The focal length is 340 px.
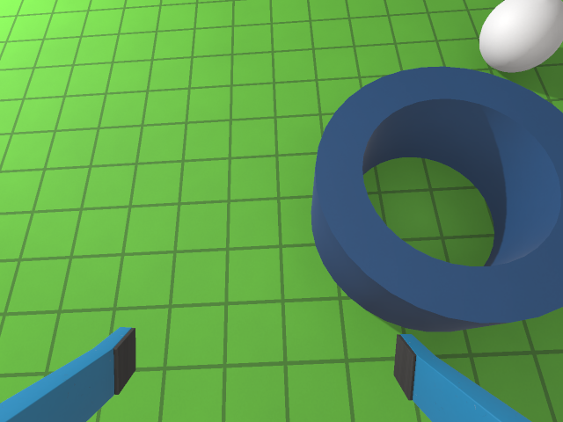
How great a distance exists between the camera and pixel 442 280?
0.118 metres

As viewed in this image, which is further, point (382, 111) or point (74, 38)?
point (74, 38)

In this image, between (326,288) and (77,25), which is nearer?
(326,288)

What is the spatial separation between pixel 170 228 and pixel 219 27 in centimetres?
15.5

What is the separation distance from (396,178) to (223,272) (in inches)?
4.24

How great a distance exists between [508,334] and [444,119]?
0.342 feet

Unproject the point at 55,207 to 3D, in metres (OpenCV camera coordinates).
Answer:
(-0.128, -0.002, 0.191)

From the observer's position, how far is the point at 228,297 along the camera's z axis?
0.167 m

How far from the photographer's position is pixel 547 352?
15.1 centimetres

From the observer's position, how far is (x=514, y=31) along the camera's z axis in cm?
18.4

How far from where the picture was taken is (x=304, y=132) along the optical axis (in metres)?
0.204

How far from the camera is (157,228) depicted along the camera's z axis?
183 millimetres

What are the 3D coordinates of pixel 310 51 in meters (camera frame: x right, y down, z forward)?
(0.020, -0.109, 0.230)

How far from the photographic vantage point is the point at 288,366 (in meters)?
0.154

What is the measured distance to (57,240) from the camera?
0.183 metres

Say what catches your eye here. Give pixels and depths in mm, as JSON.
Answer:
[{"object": "ball", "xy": [522, 33], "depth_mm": 183}]

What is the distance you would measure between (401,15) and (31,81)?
26.2 centimetres
